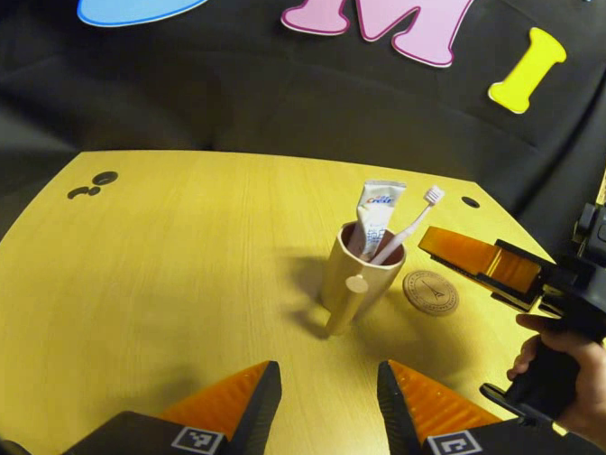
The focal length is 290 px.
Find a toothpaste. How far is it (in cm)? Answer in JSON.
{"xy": [382, 192], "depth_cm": 27.6}
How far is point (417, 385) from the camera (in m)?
0.112
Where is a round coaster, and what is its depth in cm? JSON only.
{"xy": [430, 292], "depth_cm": 40.8}
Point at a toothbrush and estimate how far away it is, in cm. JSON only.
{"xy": [434, 194], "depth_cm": 29.2}
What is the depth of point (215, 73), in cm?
40.5
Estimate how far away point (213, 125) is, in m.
0.503
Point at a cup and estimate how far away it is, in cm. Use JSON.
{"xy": [354, 284], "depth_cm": 25.1}
